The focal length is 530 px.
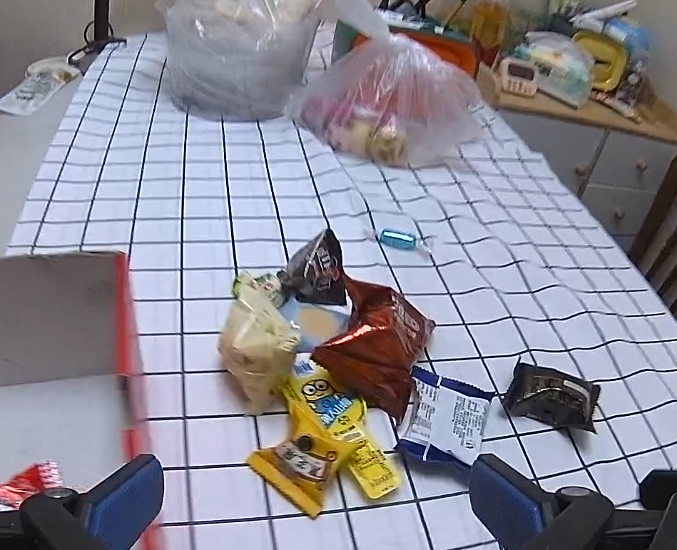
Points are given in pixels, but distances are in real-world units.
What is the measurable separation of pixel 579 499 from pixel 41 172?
1.978ft

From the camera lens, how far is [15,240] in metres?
0.44

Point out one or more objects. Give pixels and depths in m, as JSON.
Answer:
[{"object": "table", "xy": [252, 158], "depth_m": 0.615}]

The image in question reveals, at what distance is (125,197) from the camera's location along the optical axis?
51.7 centimetres

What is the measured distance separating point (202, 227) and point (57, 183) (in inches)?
7.24

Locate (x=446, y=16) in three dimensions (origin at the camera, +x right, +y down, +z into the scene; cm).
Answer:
(23.2, -55.8, 103.7)

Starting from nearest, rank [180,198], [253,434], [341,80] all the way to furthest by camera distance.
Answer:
[253,434], [180,198], [341,80]

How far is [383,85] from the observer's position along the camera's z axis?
60.7cm

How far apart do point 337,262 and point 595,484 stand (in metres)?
0.27

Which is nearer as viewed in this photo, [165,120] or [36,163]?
[36,163]

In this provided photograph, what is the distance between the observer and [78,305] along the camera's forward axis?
302 mm

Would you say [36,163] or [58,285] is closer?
[58,285]

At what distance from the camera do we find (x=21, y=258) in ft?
0.89

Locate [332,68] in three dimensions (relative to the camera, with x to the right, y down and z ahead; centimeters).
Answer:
(-0.6, -25.7, 62.7)

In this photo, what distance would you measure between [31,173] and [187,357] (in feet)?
1.11

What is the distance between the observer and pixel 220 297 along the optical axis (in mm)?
429

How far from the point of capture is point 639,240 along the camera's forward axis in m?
1.17

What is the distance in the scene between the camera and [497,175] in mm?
690
